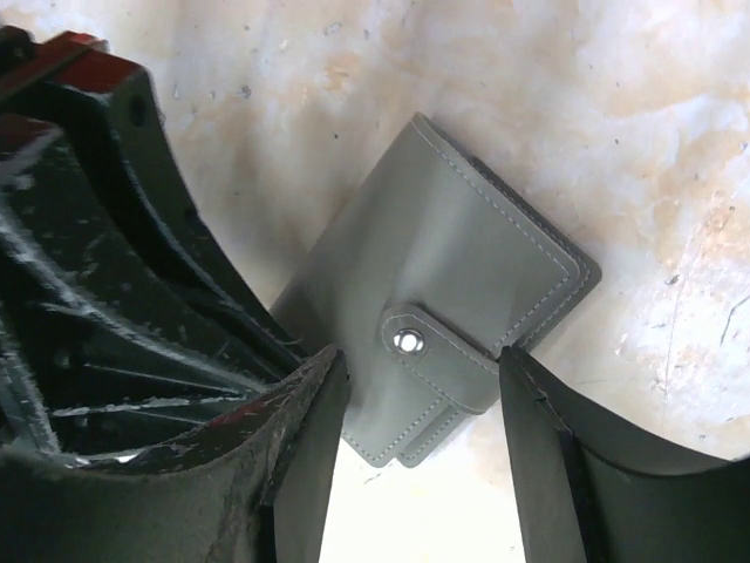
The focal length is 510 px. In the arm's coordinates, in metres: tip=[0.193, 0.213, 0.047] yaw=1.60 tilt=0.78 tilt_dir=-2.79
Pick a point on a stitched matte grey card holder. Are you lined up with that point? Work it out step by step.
Stitched matte grey card holder: at (443, 276)
Where the gripper would land if lowered straight down: (438, 343)
Offset right in the picture ≈ 0.002 m
Offset up in the picture ≈ 0.022 m
Picture right, in the arm's axes = (cos(yaw), sin(yaw)) = (cos(1.60), sin(1.60)) = (-0.029, 1.000)
Picture up, in the arm's axes = (-sin(yaw), cos(yaw)) = (-1.000, -0.029)
Move = offset right × picture right + offset up × picture up = 0.002 × (-0.029, 1.000) + 0.022 × (-1.000, -0.029) = (-0.022, 0.001) m
Target = tip + move = (0.193, 0.213) + (-0.022, 0.001) = (0.171, 0.214) m
Length of the move = √((-0.022)² + 0.001²) = 0.022 m
Lined up (within 0.02 m)? 0.022 ≥ 0.02, so no
